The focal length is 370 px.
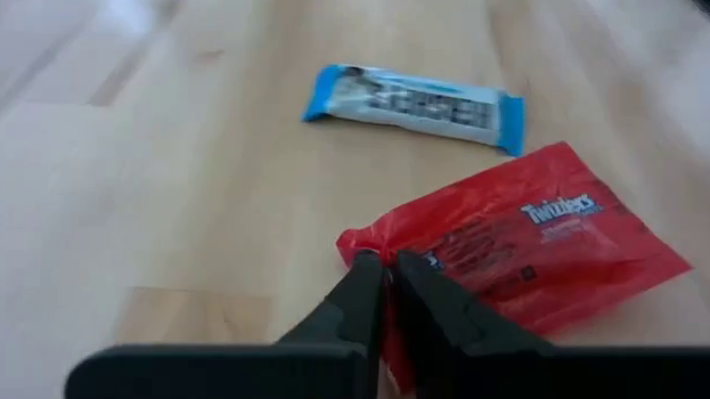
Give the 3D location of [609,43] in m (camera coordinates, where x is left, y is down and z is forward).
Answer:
(-0.110, -0.067, 0.158)

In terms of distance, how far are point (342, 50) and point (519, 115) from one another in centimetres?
7.4

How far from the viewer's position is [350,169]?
118 mm

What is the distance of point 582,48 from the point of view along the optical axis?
0.511 feet

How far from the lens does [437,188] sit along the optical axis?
114mm

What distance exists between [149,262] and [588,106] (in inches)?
6.11

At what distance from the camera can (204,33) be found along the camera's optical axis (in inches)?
6.26

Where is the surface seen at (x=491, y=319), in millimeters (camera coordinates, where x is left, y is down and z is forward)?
(-24, 22, 66)

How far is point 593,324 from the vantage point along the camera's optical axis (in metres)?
0.092

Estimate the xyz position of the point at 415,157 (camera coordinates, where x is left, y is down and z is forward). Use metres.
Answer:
(-0.020, -0.014, 0.121)

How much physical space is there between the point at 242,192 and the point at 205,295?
0.108 feet

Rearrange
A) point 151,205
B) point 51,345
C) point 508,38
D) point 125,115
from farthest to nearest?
point 508,38 > point 125,115 > point 151,205 > point 51,345

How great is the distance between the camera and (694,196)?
0.369ft

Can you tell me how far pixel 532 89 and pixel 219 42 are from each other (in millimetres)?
128

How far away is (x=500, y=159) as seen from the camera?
12.1cm

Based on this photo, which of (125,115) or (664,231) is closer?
(664,231)

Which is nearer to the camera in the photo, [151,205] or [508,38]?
[151,205]

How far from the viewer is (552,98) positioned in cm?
13.7

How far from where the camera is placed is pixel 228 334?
8.9cm

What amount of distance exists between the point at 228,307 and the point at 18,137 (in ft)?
0.328

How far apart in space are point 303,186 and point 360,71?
0.184 ft

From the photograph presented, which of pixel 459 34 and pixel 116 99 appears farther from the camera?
pixel 459 34

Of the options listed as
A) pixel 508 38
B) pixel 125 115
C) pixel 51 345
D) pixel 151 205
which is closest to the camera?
pixel 51 345
